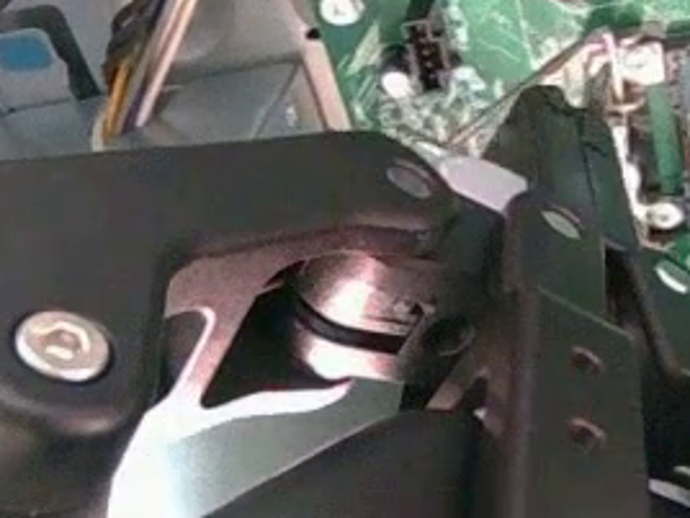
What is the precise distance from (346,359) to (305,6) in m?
0.115

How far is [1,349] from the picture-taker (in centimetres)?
7.2

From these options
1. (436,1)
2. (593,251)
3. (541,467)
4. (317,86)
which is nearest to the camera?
(541,467)

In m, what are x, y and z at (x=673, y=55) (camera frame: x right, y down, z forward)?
(0.062, -0.038, 0.185)

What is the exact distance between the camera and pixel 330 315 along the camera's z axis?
0.378ft

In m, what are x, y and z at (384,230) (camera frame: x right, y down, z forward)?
(0.004, -0.003, 0.106)

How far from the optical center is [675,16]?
0.605 ft

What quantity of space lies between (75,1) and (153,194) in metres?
0.144

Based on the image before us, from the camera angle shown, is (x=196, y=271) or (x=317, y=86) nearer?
(x=196, y=271)

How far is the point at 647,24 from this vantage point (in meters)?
0.186

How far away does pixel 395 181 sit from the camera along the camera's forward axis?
113 millimetres

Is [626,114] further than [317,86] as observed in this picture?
No

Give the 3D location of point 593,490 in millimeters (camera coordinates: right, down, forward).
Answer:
(19, 18, 76)

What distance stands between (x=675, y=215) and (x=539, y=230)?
0.101 meters

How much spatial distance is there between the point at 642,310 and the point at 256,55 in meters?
0.128

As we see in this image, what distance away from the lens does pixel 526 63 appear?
19.8 centimetres

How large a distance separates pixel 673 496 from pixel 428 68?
0.117m

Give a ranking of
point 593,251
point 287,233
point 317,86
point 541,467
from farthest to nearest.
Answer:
point 317,86, point 593,251, point 287,233, point 541,467

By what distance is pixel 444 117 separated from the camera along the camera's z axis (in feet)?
0.686

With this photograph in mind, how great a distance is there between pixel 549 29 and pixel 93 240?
0.130 m

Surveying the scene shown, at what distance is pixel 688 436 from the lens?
9.8 centimetres

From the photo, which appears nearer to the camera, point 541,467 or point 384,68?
point 541,467

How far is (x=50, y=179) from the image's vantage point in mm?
90
